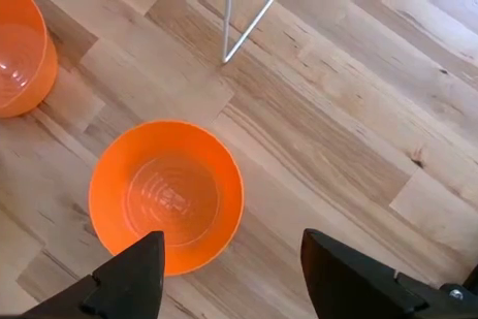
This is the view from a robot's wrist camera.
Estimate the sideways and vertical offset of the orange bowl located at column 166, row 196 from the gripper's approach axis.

Left: 4.7 centimeters; down: 5.8 centimeters

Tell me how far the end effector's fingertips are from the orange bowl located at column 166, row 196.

Approx. 19.7 centimeters

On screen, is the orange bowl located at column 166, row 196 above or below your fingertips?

Above

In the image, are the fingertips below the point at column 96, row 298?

No

